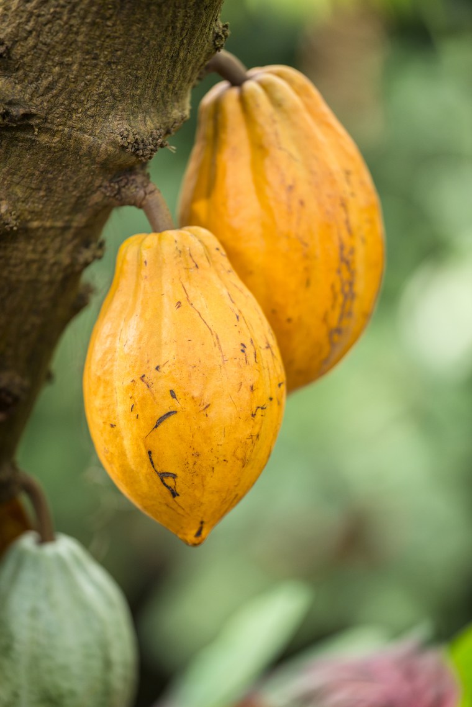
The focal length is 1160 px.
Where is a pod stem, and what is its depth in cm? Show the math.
Location: (38, 506)
Endpoints: (23, 472), (51, 542)
Size in the image = √((51 - 23)² + (542 - 472)²) = 75 px
Actual size ≈ 4.0 cm
Depth = focal length × actual size / size in the image = 1160 × 4.0 / 75 = 61.9 cm
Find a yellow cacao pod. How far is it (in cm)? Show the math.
Location: (290, 213)
Endpoints: (250, 71), (338, 360)
Size in the image = √((338 - 250)² + (360 - 71)²) = 302 px
Actual size ≈ 13.7 cm
Depth = focal length × actual size / size in the image = 1160 × 13.7 / 302 = 52.6 cm
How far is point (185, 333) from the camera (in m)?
0.460
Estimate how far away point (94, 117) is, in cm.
47.3
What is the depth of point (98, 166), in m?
0.485
